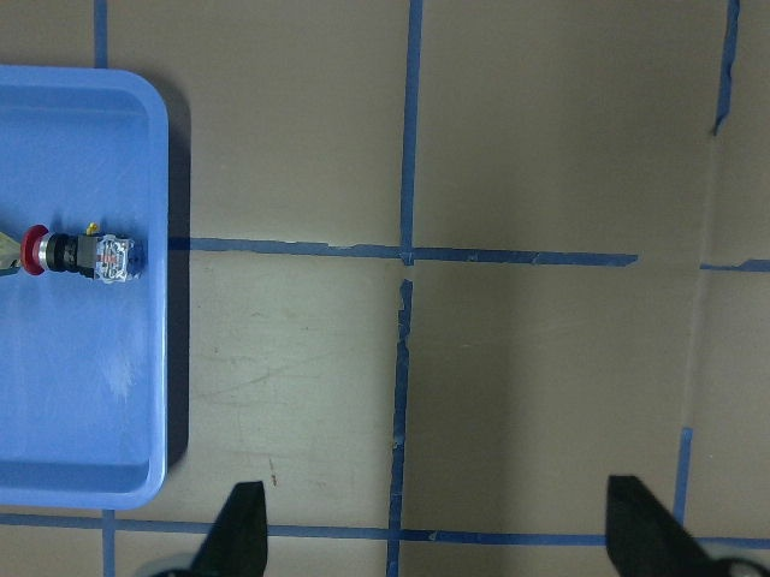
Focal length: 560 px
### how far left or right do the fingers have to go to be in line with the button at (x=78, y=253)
It comes to 24.2 centimeters left.

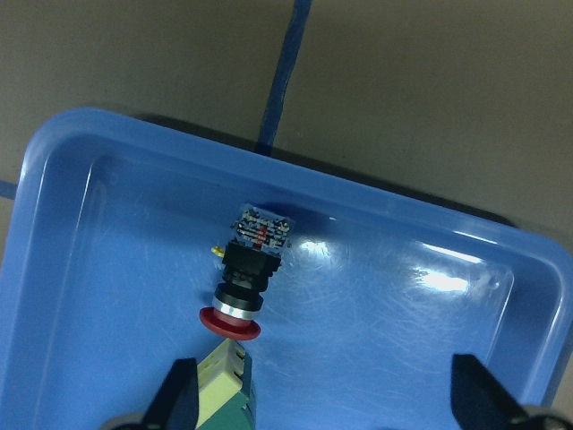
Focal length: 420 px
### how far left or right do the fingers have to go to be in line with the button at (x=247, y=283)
It comes to 3.7 centimeters left.

